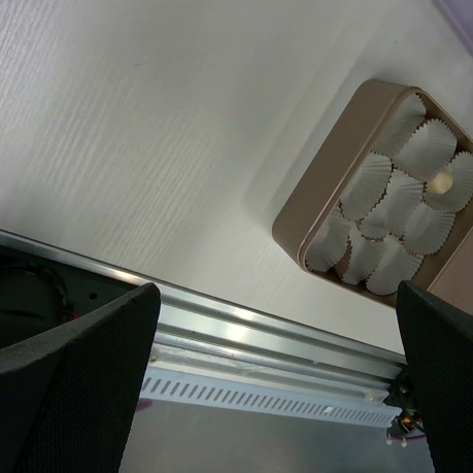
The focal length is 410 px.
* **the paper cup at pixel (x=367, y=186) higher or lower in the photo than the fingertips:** higher
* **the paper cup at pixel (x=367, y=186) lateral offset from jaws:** 8.6 centimetres right
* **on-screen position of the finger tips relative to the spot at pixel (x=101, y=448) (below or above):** above
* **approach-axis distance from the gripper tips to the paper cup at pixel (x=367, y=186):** 19.1 centimetres
